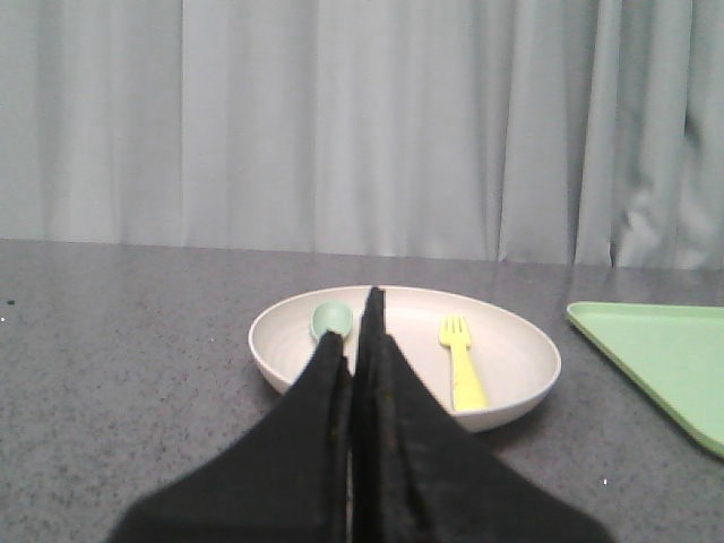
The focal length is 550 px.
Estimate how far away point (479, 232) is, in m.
0.776
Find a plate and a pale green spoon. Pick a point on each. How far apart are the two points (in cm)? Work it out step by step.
Plate: at (516, 359), depth ≈ 42.4 cm
Pale green spoon: at (330, 316), depth ≈ 46.6 cm
Difference in the image plane ≈ 14.6 cm
Depth difference = 46.6 - 42.4 = 4.2 cm
Total distance = √(difference in the image plane² + depth difference²) = √(14.6² + 4.2²) = 15.2 cm
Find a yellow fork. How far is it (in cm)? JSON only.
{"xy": [468, 395], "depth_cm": 35.9}
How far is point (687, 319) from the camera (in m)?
0.563
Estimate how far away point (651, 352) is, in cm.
47.7
